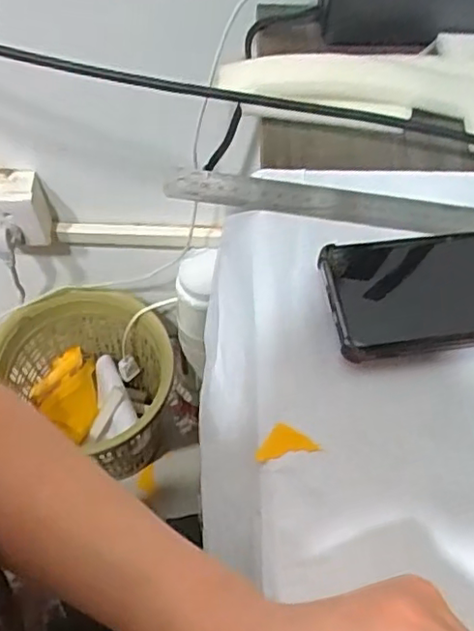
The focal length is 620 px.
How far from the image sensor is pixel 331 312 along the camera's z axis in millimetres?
377

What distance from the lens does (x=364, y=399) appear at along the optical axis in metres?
0.354

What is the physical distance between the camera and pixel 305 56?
0.457 meters

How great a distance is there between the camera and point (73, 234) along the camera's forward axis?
0.810 metres

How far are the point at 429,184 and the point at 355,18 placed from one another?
0.461 ft

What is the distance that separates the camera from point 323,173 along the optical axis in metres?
0.439

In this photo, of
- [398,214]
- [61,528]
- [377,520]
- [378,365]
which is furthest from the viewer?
[398,214]

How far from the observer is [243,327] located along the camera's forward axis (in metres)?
0.418

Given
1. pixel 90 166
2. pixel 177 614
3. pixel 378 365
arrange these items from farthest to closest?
pixel 90 166 > pixel 378 365 > pixel 177 614

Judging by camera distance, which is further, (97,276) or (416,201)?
(97,276)

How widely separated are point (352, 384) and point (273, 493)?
0.079m

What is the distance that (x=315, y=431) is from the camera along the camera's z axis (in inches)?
13.55

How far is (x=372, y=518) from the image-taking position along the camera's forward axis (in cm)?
32.2

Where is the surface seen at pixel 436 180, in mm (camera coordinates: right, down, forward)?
(138, -93, 442)

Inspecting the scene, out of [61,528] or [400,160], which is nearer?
[61,528]

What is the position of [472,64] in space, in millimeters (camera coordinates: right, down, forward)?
(174, -184, 480)

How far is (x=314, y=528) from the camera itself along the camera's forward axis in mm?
322

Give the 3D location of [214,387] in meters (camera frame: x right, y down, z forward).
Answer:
(-0.016, 0.052, 0.439)

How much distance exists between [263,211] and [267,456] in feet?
0.571

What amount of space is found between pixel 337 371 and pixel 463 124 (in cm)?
21.8

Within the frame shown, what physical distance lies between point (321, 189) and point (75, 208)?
1.465 feet

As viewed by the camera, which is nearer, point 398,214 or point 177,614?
point 177,614

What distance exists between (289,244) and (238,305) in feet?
0.178
